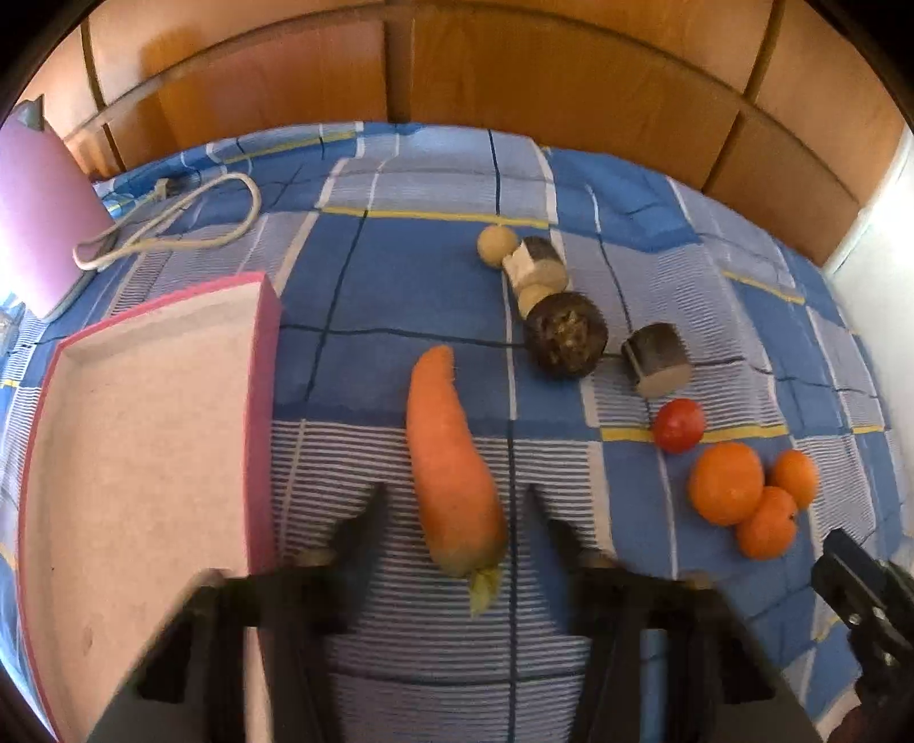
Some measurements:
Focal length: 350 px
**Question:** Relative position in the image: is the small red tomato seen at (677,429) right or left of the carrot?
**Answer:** right

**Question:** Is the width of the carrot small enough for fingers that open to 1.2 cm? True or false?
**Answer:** false

